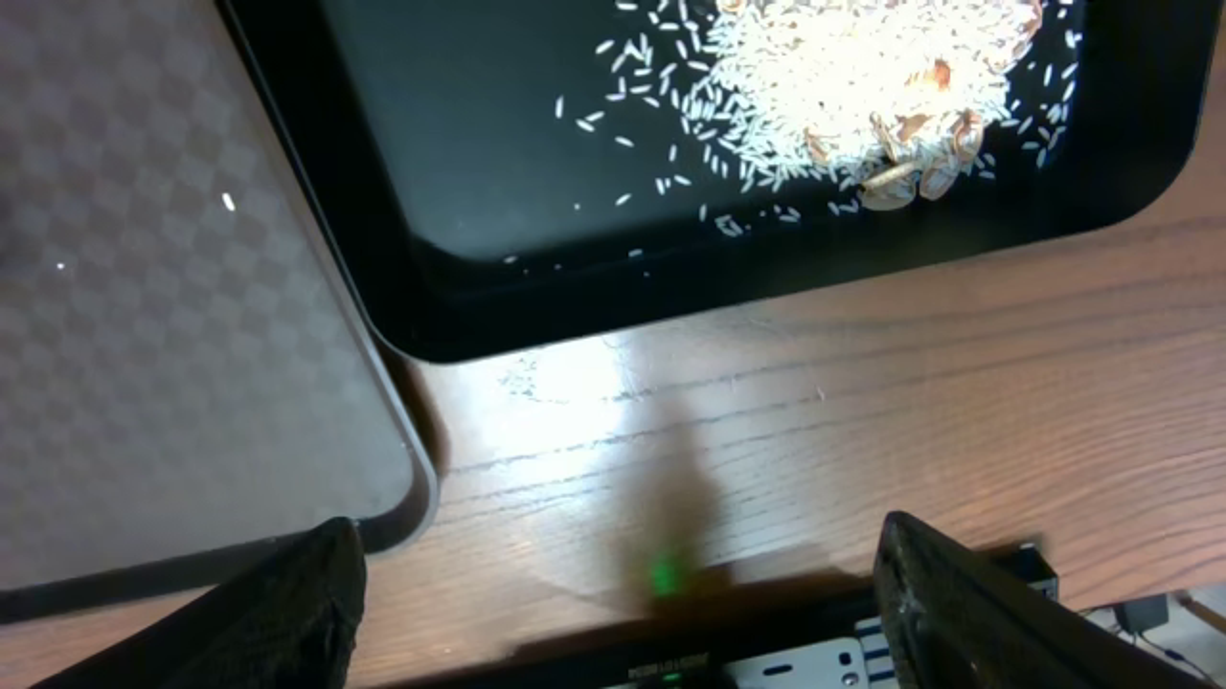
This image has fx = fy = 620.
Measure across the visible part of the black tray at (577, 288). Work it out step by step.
Physical size ≈ 27.8 cm
Opposite edges: (301, 181), (1173, 181)
Size in pixels = 1173 - 301 = 872 px
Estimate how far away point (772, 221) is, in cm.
24.1
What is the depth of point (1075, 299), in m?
0.26
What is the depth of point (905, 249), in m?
0.22
